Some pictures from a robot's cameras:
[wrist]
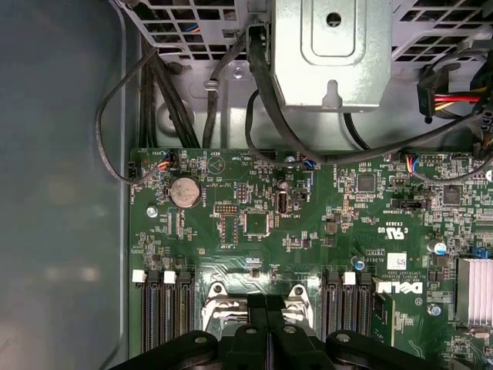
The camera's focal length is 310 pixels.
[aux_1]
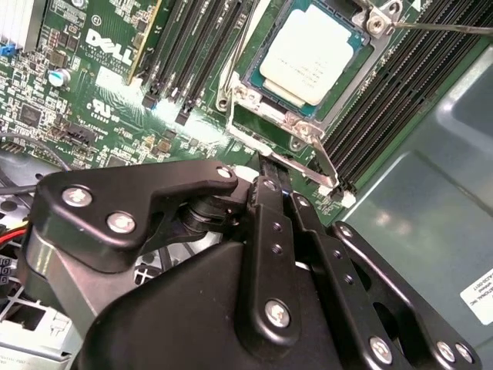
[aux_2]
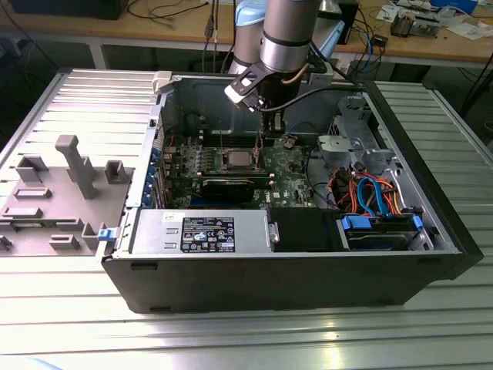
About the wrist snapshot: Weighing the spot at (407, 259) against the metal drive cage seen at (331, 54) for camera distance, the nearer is the metal drive cage seen at (331, 54).
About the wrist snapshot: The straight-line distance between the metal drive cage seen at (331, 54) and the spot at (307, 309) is 16 cm.
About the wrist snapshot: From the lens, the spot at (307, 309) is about 21 cm away.
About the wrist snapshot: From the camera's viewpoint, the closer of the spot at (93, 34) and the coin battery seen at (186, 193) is the spot at (93, 34).
